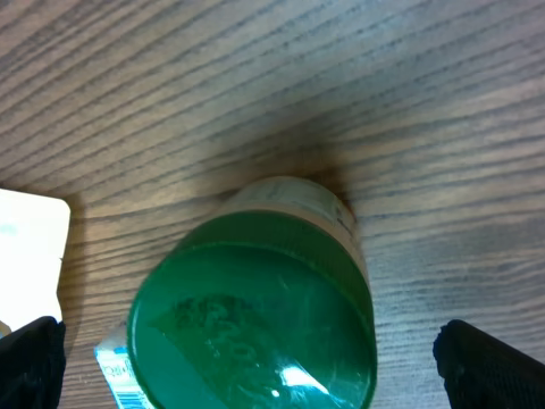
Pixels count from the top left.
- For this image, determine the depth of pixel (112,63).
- 0.165 m
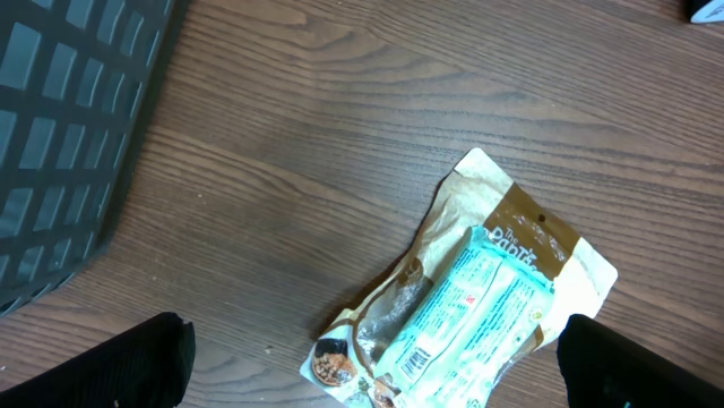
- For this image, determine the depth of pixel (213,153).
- 0.295 m
